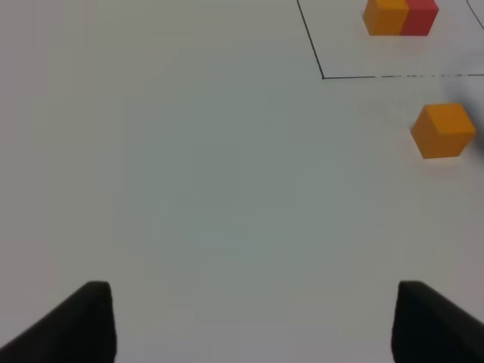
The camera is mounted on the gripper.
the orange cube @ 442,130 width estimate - 0.051 m.
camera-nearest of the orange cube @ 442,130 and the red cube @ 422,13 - The orange cube.
